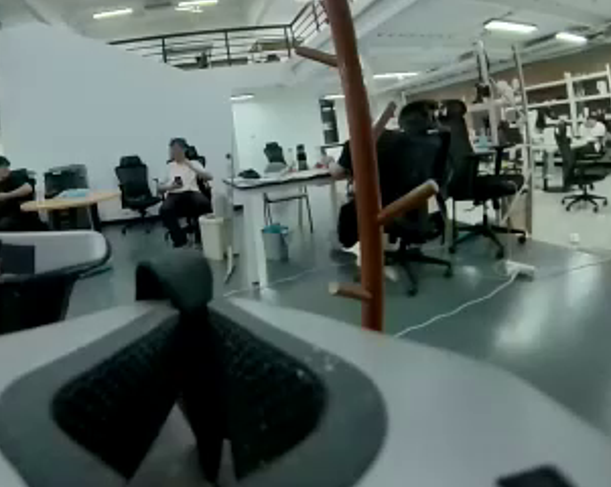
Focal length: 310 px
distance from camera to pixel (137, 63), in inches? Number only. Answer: 152.2
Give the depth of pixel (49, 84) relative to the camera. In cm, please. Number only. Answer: 328.6
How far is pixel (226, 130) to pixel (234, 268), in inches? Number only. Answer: 113.1
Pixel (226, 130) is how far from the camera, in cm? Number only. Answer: 473.2
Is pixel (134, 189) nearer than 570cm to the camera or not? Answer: Yes
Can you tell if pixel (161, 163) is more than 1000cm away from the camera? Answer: No
